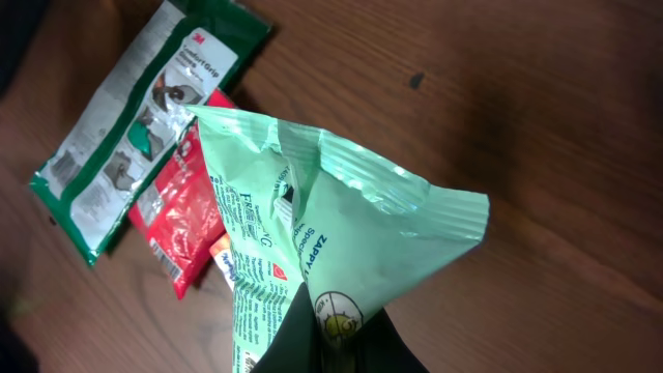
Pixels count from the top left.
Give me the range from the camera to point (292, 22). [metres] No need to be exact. The depth is 0.32 metres.
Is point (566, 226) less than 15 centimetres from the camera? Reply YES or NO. NO.
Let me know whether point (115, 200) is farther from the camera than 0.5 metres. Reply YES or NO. NO.
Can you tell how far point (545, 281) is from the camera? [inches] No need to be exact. I'd estimate 10 inches.
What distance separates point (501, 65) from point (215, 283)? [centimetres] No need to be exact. Approximately 32 centimetres.
